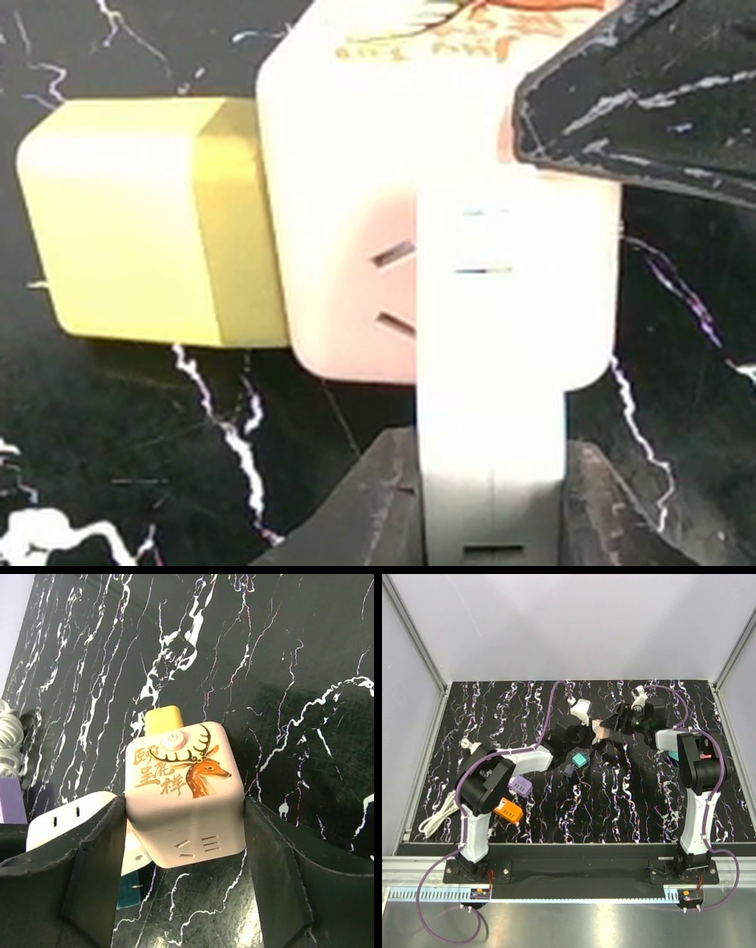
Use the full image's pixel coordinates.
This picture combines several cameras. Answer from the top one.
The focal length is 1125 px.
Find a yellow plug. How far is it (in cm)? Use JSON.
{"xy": [151, 221], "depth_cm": 18.3}
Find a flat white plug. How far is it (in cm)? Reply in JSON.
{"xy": [487, 466], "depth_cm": 12.8}
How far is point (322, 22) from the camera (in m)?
0.182
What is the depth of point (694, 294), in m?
0.255
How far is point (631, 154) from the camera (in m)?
0.159
